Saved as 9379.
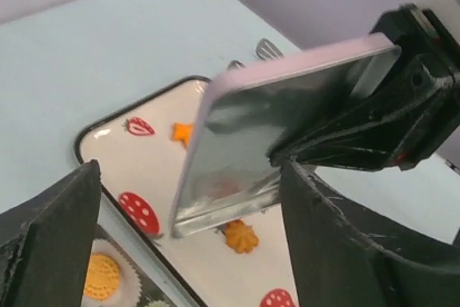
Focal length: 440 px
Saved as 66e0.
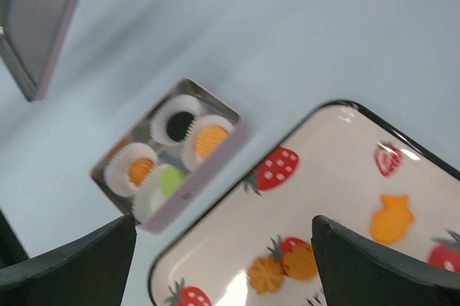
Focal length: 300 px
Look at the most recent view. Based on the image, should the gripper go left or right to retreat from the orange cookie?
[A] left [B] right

[A] left

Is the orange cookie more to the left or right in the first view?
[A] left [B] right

[A] left

